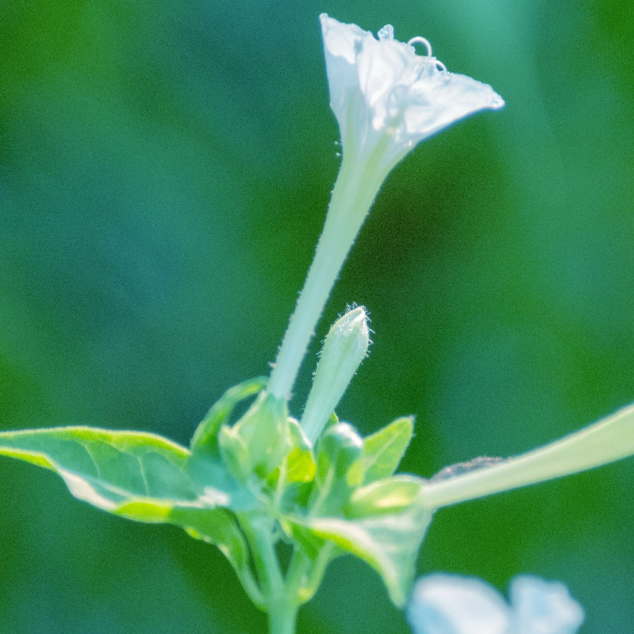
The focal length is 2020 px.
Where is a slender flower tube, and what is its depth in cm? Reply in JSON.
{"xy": [372, 147], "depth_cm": 22.7}
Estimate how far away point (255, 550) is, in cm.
21.3
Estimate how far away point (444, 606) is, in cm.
20.3
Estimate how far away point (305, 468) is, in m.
0.21
